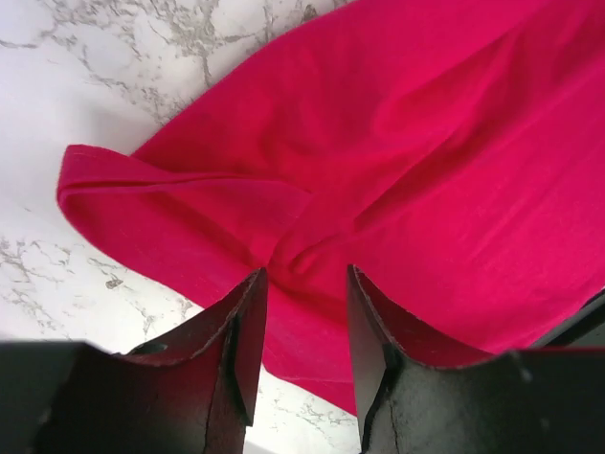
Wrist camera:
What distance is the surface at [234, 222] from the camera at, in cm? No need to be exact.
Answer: 21 cm.
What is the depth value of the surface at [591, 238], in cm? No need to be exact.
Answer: 26 cm.
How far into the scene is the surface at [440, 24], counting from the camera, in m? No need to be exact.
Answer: 0.16 m.
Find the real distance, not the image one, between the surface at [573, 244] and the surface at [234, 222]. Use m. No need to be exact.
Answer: 0.24 m.
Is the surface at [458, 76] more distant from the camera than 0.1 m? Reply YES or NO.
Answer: YES.
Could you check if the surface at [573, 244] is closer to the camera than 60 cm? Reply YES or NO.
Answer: YES.
